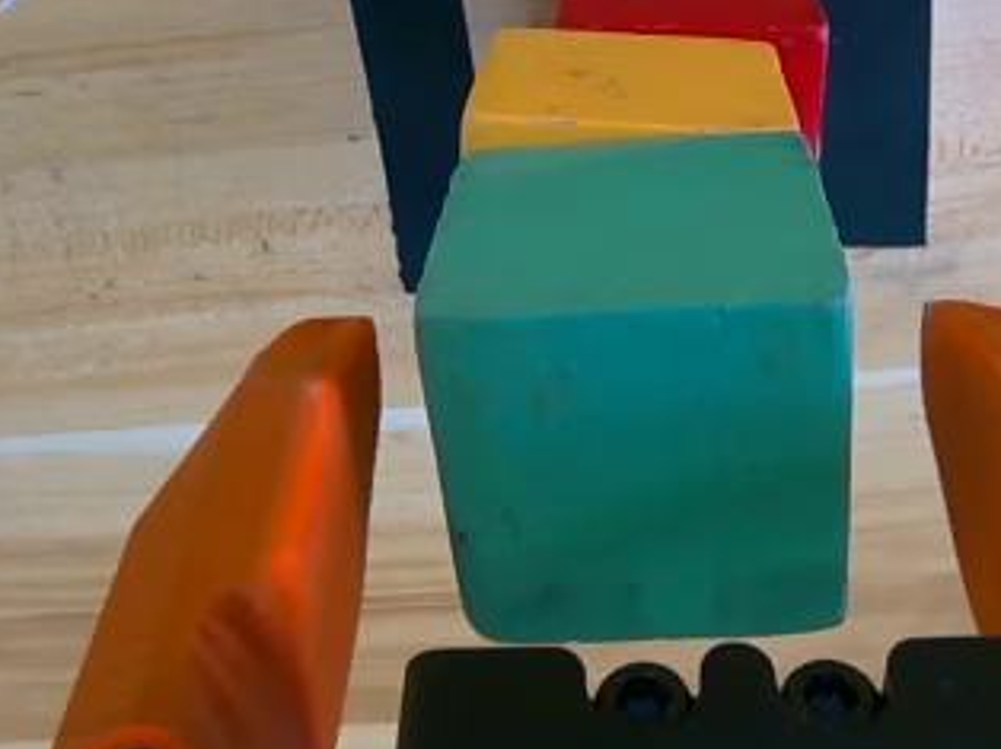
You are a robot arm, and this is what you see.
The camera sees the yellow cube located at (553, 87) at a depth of 0.154 meters.
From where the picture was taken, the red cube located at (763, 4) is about 0.194 meters away.
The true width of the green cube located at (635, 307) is 0.038 meters.
